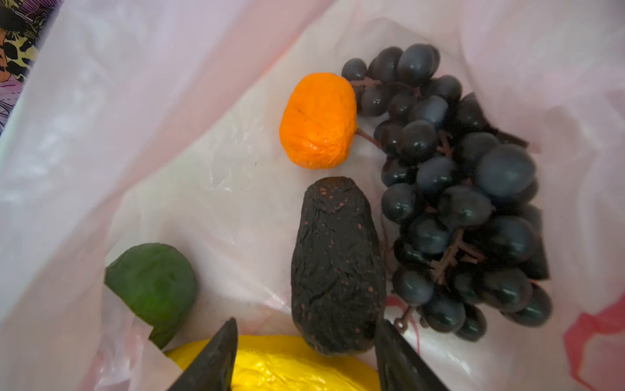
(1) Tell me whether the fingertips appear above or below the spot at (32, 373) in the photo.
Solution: The fingertips appear above the spot at (32, 373) in the photo.
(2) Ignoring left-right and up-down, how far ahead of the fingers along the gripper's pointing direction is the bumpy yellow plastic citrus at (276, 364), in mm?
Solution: I'd say 11mm.
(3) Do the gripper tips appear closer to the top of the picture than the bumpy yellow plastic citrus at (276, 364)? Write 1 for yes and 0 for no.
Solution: 1.
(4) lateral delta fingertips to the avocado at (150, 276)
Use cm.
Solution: For the avocado at (150, 276): 9.4cm left.
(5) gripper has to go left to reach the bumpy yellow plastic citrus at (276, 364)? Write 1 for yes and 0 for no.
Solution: 1
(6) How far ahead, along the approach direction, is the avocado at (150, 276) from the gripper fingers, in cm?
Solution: Approx. 4.2cm.
